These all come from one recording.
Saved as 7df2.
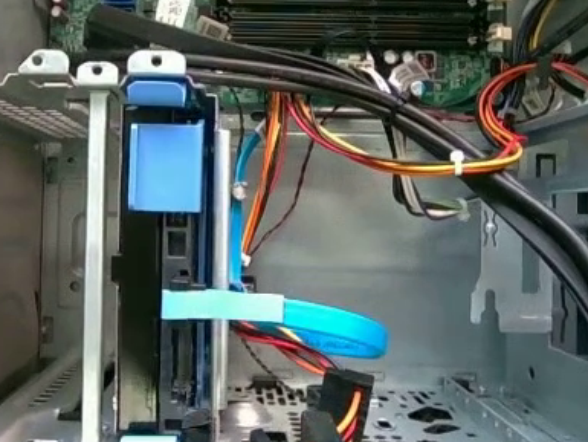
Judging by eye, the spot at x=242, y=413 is two hundred sixty-one millimetres from the camera.
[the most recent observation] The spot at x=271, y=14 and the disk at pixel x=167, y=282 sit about one hundred eighty-eight millimetres from each other.
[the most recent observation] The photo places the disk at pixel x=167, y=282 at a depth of one hundred eighty-four millimetres.
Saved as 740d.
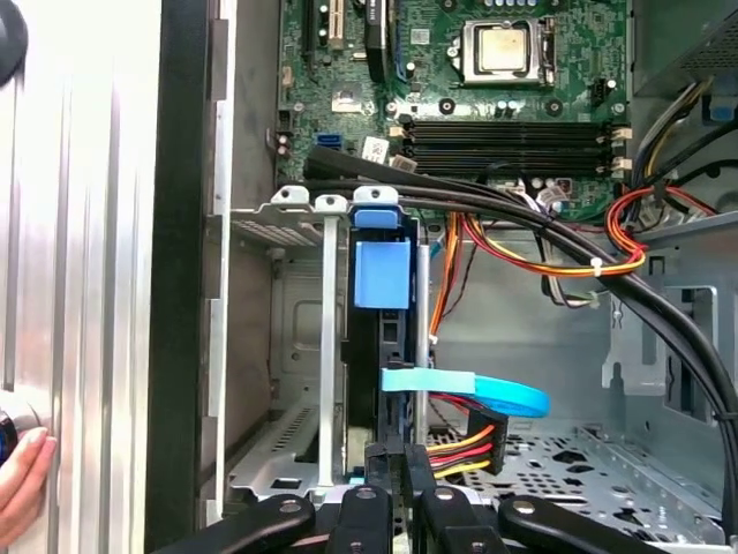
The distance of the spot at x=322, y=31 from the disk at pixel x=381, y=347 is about two hundred forty-nine millimetres.
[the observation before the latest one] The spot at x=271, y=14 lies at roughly three hundred nineteen millimetres from the camera.
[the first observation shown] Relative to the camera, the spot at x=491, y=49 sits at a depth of three hundred thirty-five millimetres.
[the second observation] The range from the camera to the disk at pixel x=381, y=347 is one hundred eighty-five millimetres.
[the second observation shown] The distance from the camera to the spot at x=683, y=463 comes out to two hundred fifty-six millimetres.
